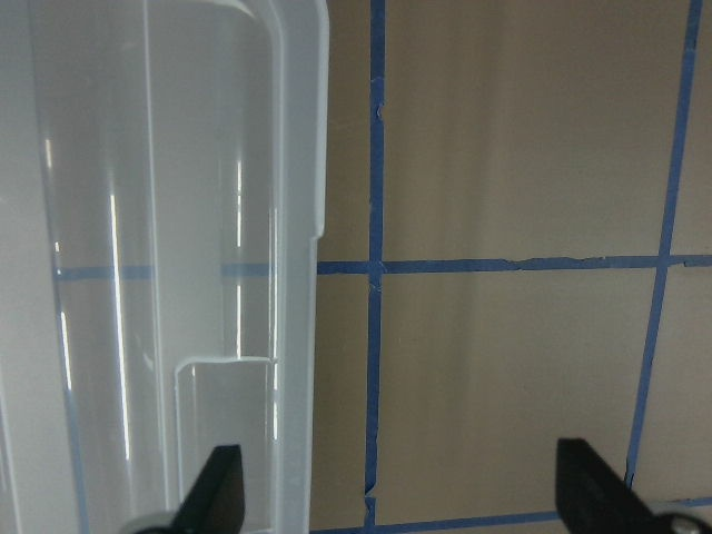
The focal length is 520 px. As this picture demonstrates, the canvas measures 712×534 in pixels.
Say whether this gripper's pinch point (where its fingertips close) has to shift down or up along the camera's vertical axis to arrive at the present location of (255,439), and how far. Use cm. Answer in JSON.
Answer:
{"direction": "down", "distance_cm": 8.3}

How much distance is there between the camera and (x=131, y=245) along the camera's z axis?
37.0 centimetres

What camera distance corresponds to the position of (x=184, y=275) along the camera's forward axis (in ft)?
1.246

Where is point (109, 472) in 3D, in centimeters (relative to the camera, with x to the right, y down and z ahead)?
(-19.9, 16.4, 41.2)

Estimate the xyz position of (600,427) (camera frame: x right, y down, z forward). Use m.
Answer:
(0.213, 0.142, 0.456)

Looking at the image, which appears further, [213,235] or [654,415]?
[654,415]

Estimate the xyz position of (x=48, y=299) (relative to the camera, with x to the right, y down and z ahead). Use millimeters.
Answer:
(-224, 24, 373)

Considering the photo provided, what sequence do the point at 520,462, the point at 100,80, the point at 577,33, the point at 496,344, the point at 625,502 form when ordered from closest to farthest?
the point at 625,502
the point at 100,80
the point at 577,33
the point at 496,344
the point at 520,462

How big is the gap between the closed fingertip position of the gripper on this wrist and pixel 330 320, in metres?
0.245

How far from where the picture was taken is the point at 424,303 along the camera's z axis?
0.407 meters

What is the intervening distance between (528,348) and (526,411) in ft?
0.189

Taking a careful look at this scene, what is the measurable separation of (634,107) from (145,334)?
40.5cm

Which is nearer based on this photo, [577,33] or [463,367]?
[577,33]

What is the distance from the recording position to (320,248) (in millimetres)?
387

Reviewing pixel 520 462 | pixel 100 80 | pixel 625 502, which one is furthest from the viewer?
pixel 520 462

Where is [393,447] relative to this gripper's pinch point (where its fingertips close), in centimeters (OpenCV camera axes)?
(1.8, 9.5, 27.6)

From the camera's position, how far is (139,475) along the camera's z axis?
16.38 inches

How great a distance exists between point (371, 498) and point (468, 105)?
33.2cm

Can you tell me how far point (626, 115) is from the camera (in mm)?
388

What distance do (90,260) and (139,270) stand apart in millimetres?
34

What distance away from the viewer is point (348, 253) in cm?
39.0

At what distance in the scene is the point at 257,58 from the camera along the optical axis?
0.349 m

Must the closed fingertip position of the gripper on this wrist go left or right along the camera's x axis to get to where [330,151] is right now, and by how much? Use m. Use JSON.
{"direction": "left", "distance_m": 0.031}

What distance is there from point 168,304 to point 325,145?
0.165 meters

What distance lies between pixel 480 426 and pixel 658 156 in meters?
0.259

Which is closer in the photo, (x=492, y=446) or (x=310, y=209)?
(x=310, y=209)

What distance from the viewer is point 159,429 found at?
40.8cm
